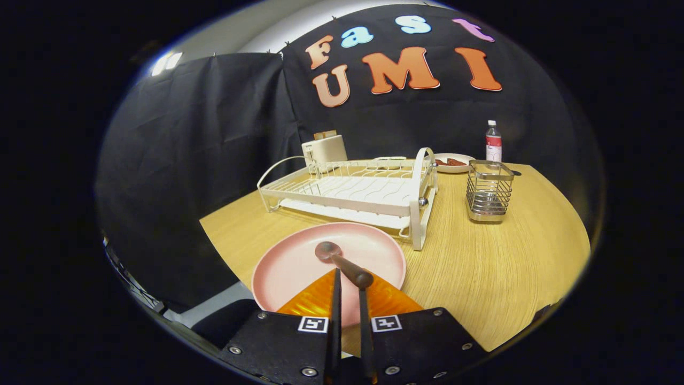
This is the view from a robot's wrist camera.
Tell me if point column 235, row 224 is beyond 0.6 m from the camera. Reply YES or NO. NO
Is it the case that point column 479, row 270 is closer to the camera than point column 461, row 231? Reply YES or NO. YES
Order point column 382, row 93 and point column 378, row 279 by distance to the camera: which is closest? point column 378, row 279
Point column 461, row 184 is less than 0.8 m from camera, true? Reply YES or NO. YES
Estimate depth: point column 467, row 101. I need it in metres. 0.492
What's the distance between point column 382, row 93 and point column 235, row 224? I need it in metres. 0.882
